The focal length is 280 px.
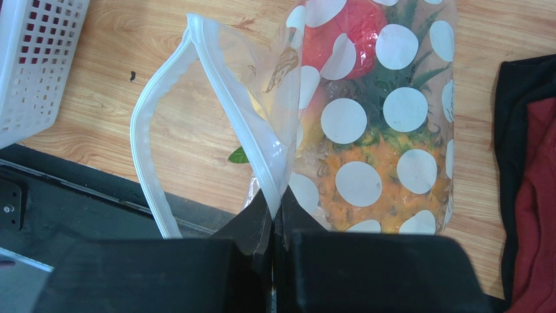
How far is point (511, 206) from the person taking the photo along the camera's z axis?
25.7cm

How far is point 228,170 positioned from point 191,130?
6.1 cm

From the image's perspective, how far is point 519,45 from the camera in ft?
0.797

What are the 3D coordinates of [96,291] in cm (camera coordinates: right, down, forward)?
(-1.9, 1.5, 3.0)

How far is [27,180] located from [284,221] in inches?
17.04

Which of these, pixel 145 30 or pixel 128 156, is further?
pixel 128 156

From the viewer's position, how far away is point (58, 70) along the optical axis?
11.78 inches

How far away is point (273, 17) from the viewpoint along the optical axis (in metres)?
0.276

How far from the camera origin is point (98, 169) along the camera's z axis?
348 mm

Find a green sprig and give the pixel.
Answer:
[392, 78]

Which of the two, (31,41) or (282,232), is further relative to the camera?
(31,41)

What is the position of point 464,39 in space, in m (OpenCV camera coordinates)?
(0.171, -0.105, 0.250)

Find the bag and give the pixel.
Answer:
[365, 118]

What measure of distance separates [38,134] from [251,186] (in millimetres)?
288

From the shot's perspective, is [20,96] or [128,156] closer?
[20,96]

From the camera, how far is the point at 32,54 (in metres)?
0.249

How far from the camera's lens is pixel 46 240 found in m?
0.377

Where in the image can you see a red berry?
[355, 23]

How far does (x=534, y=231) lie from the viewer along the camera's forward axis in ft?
0.811

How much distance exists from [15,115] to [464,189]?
0.442 m
